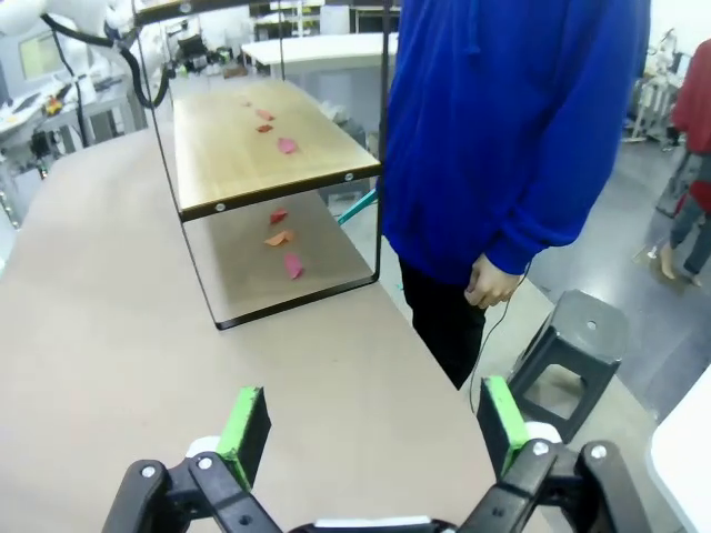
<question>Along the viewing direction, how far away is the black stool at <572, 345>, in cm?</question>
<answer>98.2cm</answer>
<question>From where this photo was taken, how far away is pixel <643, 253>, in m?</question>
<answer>1.906m</answer>
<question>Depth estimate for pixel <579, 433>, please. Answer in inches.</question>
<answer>45.6in</answer>
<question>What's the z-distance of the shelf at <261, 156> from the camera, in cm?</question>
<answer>40.9cm</answer>
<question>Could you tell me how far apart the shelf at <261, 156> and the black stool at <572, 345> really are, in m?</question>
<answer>0.961m</answer>
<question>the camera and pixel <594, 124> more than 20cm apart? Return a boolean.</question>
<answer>true</answer>
